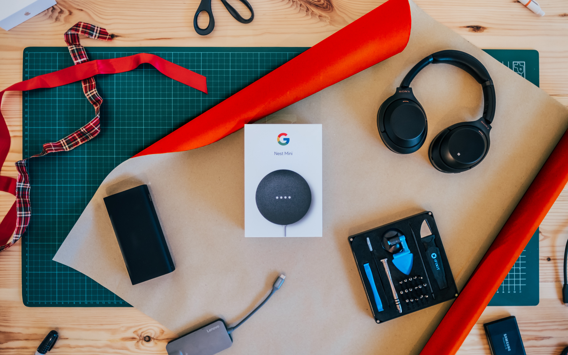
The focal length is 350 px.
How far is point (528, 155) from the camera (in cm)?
54.7
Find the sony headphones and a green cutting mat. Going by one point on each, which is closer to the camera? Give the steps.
Sony headphones: pixel (448, 141), depth ~ 52.6 cm
Green cutting mat: pixel (114, 145), depth ~ 62.6 cm
Depths: 52.6 < 62.6
Closer: sony headphones
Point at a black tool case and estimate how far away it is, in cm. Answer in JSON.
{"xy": [403, 284], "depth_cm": 54.4}
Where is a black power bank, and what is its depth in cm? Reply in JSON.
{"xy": [138, 234], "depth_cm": 55.0}
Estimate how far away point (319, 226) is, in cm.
54.4
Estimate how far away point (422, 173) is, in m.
0.56
